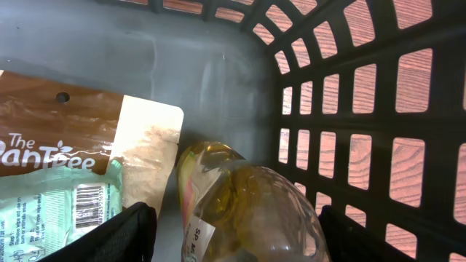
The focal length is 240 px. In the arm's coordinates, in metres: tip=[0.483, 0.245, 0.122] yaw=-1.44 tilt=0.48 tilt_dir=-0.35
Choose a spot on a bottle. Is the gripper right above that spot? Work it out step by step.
Bottle: at (251, 222)
Where the gripper would land: (231, 215)
Gap right in the image ≈ 0.000 m
Gap up in the image ≈ 0.007 m (measured parallel to the ground, though from here the point appears below the landing spot)
Image right, in the arm's axes = (cos(yaw), sin(yaw)) = (cos(-1.44), sin(-1.44)) = (0.130, -0.991)
Image up, in the arm's axes = (-sin(yaw), cos(yaw)) = (0.991, 0.130)
Move = gap right · image right + gap up · image up = 0.000 · (0.130, -0.991) + 0.007 · (0.991, 0.130) = (0.007, 0.001) m
Target = tip + move = (0.483, 0.245) + (0.007, 0.001) = (0.490, 0.246) m
Distance to move = √(0.007² + 0.001²) = 0.007 m
Lined up (within 0.02 m)? 0.007 < 0.02, so yes
